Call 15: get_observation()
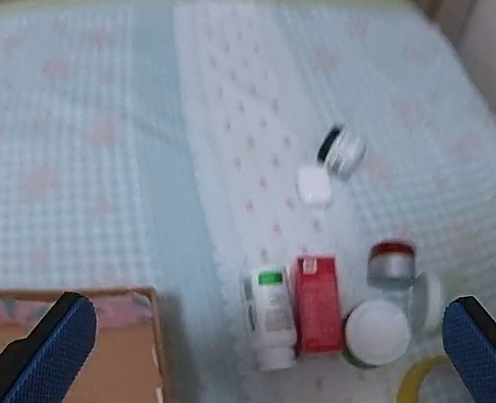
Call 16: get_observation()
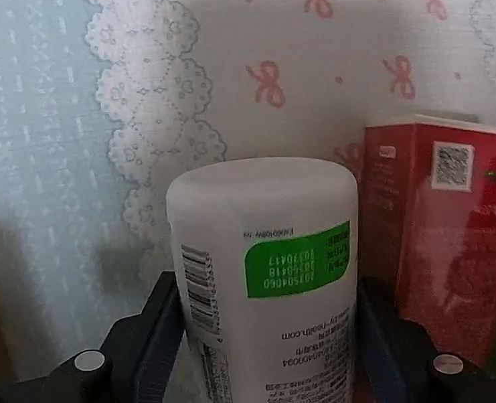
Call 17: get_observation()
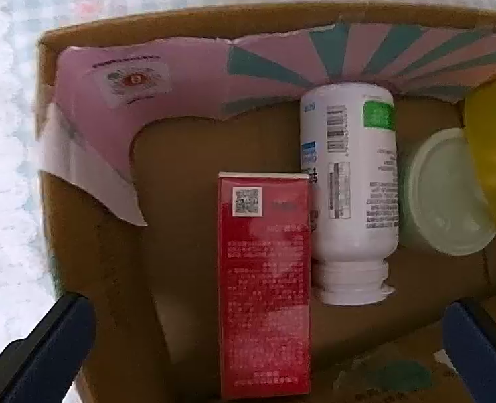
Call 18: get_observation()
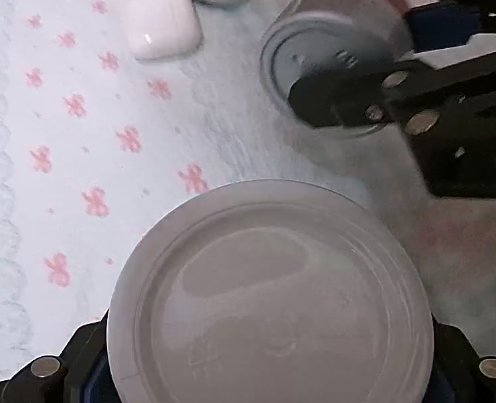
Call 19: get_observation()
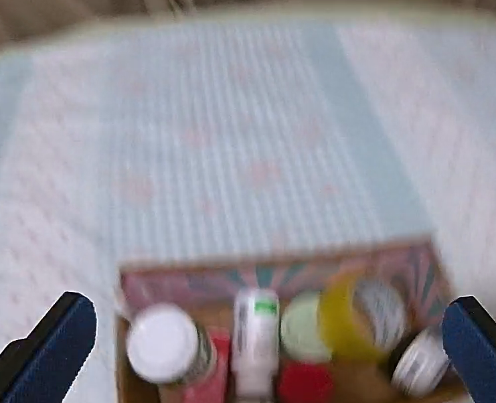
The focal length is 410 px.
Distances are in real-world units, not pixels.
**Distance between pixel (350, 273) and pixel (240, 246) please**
129 millimeters

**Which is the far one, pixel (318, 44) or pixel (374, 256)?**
pixel (318, 44)

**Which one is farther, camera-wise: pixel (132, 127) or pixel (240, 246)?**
pixel (132, 127)

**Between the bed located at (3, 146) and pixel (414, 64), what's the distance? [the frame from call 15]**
667 millimeters

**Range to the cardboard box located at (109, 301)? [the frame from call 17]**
145 millimeters

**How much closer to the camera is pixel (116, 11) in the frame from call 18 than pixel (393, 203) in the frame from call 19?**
222 millimeters

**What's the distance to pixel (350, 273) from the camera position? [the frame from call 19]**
361 millimeters

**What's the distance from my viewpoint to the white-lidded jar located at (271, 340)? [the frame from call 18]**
84 millimeters

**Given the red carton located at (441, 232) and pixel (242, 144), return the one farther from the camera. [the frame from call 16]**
pixel (242, 144)

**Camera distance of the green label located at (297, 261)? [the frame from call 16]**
85 millimeters

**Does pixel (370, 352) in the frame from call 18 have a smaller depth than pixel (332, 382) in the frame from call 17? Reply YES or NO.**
YES

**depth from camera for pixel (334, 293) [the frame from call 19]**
343 millimeters

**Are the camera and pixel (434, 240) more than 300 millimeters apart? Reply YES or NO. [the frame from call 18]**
NO

